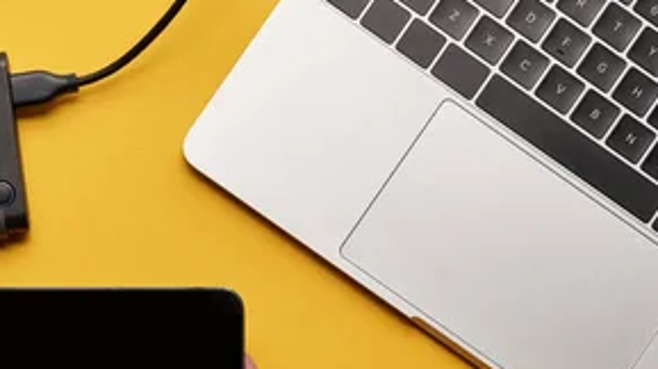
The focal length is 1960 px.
Looking through the camera, the spot at pixel (x=458, y=304) is about 35 inches away.
The distance separating the keyboard key at pixel (x=570, y=149) and the spot at pixel (x=237, y=12) is roughly 6 inches.
In this image, the depth of the spot at pixel (x=538, y=99) is roughly 35 inches.
The distance from the spot at pixel (x=458, y=304) to the spot at pixel (x=538, y=99) is 4 inches.
The keyboard key at pixel (x=570, y=149) has a depth from the camera of 35 inches.
